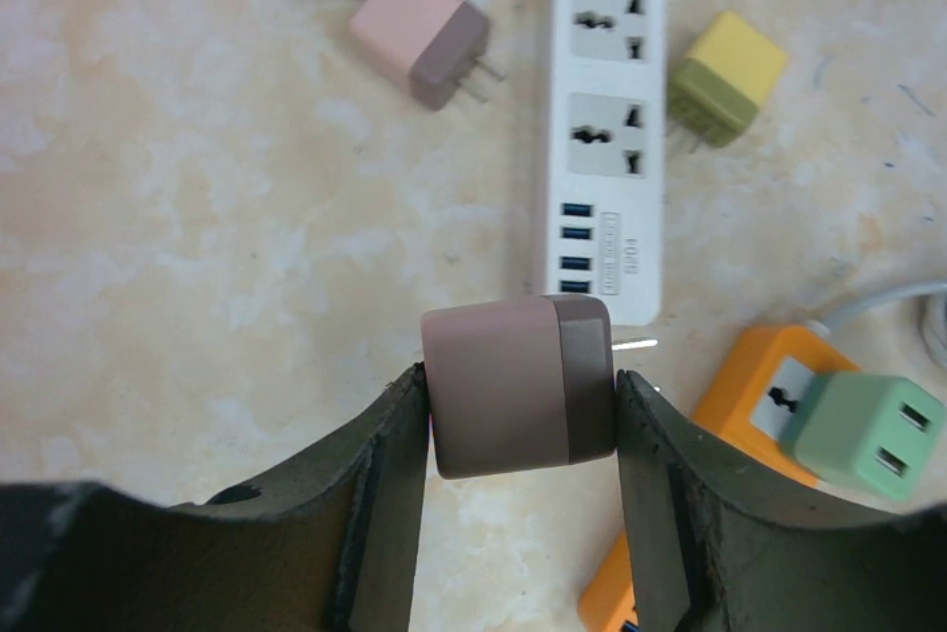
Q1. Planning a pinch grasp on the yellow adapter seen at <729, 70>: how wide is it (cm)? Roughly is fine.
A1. Roughly 4 cm

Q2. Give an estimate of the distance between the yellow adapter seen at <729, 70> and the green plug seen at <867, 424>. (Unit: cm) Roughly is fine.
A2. Roughly 16 cm

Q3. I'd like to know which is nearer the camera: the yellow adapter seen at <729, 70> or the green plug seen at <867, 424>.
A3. The green plug

